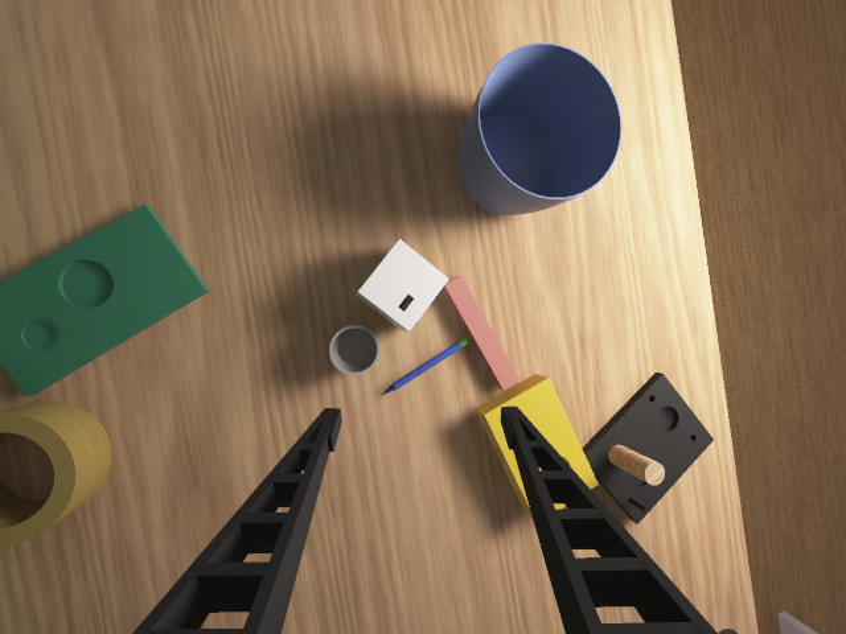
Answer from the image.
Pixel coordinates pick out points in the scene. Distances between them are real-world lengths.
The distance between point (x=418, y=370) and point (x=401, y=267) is 11.5cm.
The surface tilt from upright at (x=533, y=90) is 8°.
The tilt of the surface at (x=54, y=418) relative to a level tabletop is 90°.
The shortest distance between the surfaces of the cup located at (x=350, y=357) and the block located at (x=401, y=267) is 2.0cm.
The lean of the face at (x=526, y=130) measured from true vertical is 89°.
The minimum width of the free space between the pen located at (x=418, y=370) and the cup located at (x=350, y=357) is 3.4cm.
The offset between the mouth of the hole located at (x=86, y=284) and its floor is 0.5cm.
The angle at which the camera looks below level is 79°.
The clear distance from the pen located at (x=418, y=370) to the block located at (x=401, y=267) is 4.3cm.
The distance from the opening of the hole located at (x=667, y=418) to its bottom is 0.7cm.
